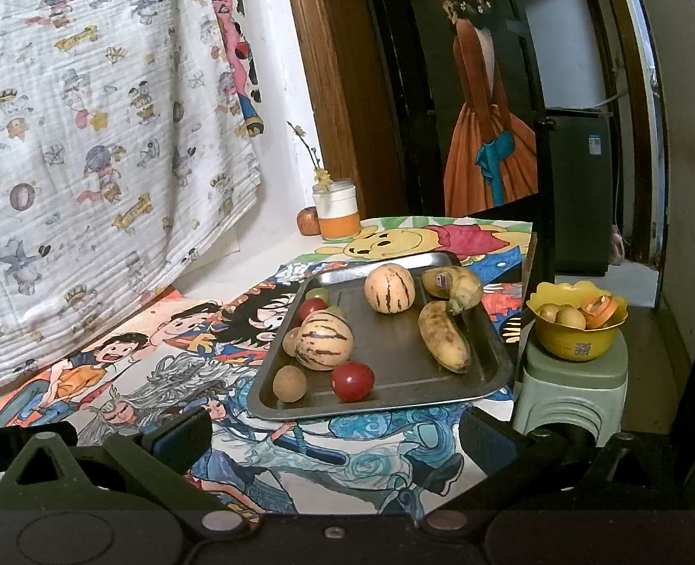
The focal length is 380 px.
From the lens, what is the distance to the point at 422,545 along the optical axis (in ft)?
0.153

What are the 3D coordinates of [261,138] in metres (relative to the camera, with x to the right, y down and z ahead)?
(-0.172, -0.297, 0.736)

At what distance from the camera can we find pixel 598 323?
608 mm

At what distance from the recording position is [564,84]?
1.845 m

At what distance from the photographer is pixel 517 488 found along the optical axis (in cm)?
6.1

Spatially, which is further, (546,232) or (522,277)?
(546,232)

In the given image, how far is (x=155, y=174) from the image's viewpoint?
0.505 meters

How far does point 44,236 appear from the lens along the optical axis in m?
0.369

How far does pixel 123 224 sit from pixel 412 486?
0.489 metres

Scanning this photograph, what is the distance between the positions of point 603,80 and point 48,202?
2.642m

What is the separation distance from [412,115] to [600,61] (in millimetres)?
1845

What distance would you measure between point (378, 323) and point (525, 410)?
0.515 metres

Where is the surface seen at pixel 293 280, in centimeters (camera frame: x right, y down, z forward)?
(-8.1, -0.3, 57.3)

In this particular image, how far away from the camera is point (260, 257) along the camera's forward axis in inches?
28.12

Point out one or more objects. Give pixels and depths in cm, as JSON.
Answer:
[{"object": "apple", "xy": [307, 221], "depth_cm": 78.6}, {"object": "metal tray", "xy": [485, 375], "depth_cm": 27.2}]

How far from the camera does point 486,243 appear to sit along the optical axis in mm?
576

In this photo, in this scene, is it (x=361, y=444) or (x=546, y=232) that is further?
(x=546, y=232)
